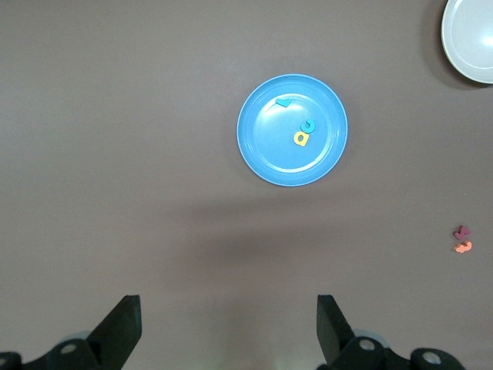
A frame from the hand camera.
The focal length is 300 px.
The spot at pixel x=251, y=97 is 0.02m above the tabletop.
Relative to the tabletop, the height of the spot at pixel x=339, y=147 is 0.02m.
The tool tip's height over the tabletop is 0.41m.
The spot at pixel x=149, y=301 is 0.00m above the tabletop.
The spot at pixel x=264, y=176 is 0.02m above the tabletop.
